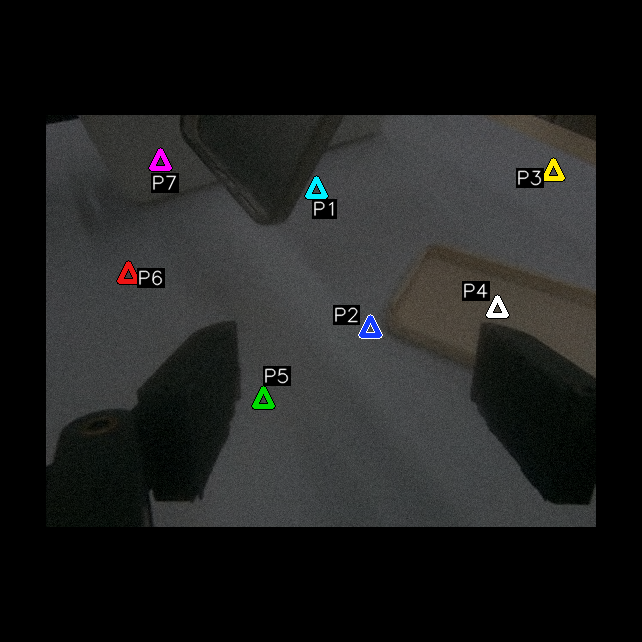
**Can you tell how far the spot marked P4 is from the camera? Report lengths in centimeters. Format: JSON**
{"result_cm": 23.2}

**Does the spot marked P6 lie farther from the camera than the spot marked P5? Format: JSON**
{"result": true}

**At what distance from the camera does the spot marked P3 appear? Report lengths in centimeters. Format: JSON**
{"result_cm": 33.6}

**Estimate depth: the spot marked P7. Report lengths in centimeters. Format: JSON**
{"result_cm": 28.8}

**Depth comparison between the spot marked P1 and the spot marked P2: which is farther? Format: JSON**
{"result": "spot marked P1"}

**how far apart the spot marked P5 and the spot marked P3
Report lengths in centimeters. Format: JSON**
{"result_cm": 33.1}

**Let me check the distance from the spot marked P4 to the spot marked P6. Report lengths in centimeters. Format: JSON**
{"result_cm": 24.7}

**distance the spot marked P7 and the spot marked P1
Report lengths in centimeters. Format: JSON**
{"result_cm": 12.6}

